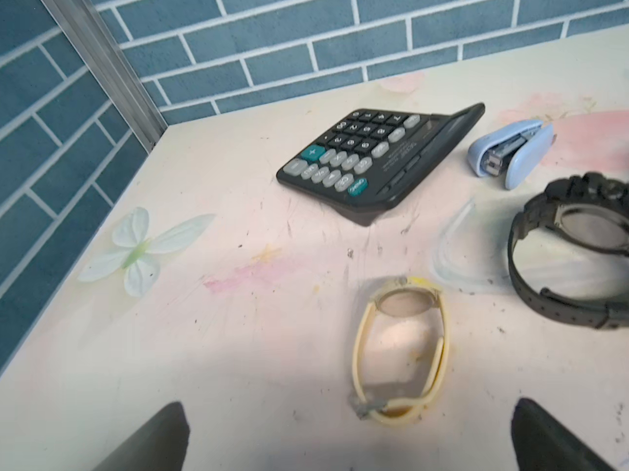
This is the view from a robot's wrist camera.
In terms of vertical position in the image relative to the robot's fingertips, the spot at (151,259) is further up.
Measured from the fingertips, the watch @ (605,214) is 0.156 metres away.
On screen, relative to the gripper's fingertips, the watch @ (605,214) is higher.
